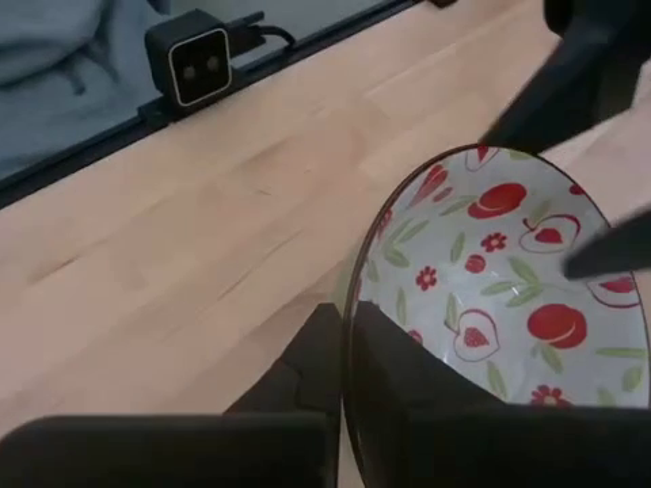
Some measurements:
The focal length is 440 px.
How far from the camera would you say the surface at (2, 317) is?
a) 318 mm b) 212 mm
Answer: b) 212 mm
Find the distance between the surface at (524, 424) and the camera.
a) 18 mm b) 76 mm c) 37 mm
Answer: c) 37 mm
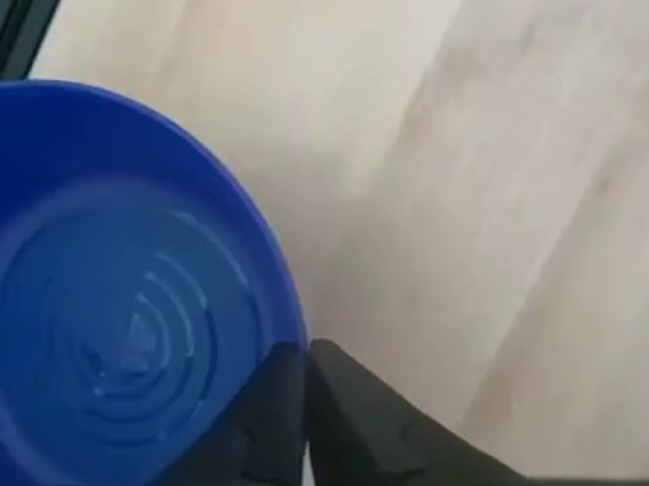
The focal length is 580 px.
How far from the camera would you say the surface at (564, 207) is?
a) 675 mm b) 317 mm c) 148 mm
Answer: c) 148 mm
Find the distance between the surface at (646, 349) and the camera.
a) 146 mm b) 283 mm
Answer: a) 146 mm
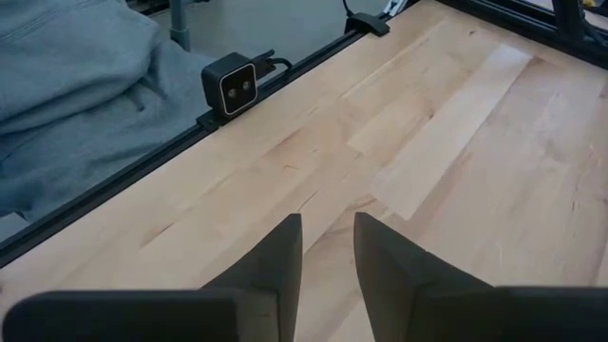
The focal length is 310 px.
How far from the camera would you say the surface at (136, 238) is?
a) 505 mm b) 238 mm c) 113 mm d) 53 mm
Answer: b) 238 mm
Find the distance between the surface at (376, 89) and the camera.
a) 1279 mm b) 369 mm c) 687 mm d) 2381 mm
Answer: b) 369 mm
